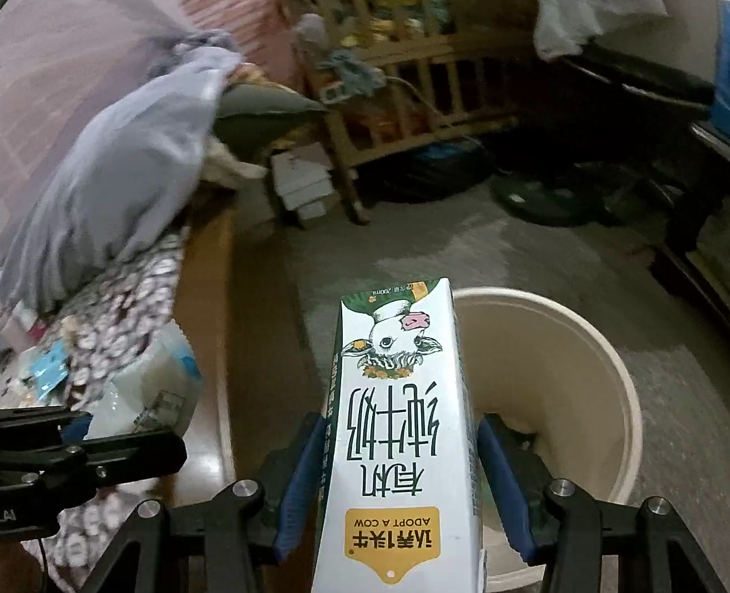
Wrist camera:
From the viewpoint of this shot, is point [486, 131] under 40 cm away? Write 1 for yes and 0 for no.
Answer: 0
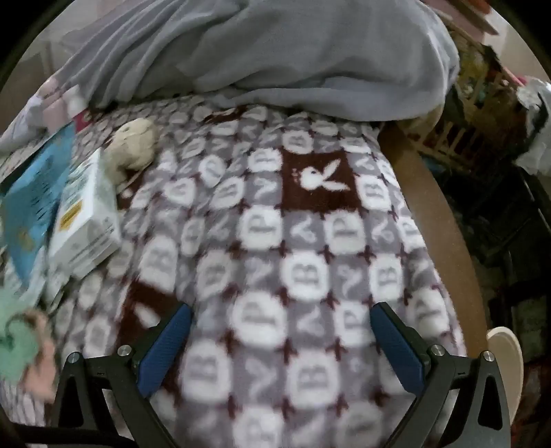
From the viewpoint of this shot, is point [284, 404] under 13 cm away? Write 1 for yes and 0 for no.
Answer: 1
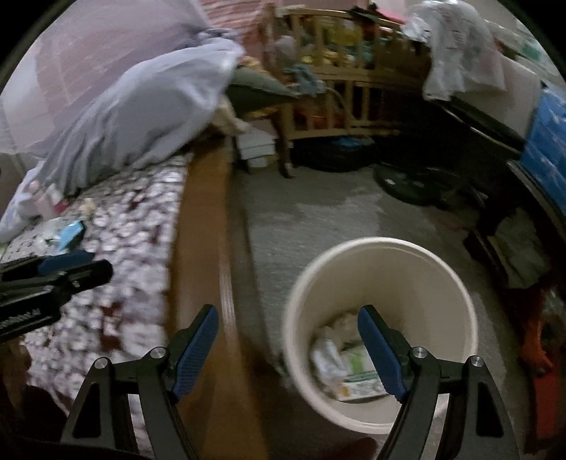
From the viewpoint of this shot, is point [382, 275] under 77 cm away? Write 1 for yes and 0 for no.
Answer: 1
